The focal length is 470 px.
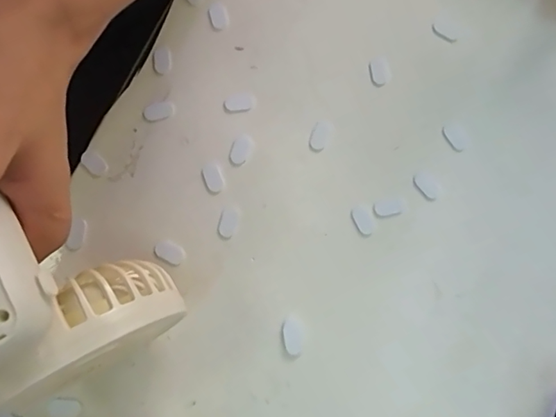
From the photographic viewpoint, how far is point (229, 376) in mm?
253

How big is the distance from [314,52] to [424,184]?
0.348 feet

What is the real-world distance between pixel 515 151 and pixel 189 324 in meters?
0.213

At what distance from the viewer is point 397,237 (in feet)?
0.876

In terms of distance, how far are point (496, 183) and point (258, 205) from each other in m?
0.140

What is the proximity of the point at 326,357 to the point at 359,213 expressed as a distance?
83mm

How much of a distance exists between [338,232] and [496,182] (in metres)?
0.097

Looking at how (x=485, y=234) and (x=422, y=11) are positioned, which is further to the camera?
(x=422, y=11)

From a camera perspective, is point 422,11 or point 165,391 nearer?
point 165,391

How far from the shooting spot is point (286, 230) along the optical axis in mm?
270

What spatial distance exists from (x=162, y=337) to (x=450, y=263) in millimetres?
166

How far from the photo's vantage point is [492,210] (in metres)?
0.267

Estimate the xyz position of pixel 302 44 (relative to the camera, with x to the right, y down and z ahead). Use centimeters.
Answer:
(1.5, -10.3, 29.2)

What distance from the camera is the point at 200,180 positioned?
0.275 m

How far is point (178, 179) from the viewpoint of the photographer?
27.5 centimetres

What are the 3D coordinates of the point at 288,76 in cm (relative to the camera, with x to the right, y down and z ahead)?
(0.6, -8.2, 28.9)

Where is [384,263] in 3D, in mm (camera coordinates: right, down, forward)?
(61, 31, 266)

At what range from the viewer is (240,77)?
288 mm

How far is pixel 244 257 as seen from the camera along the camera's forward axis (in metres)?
0.267

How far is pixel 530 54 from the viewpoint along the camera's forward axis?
284 mm
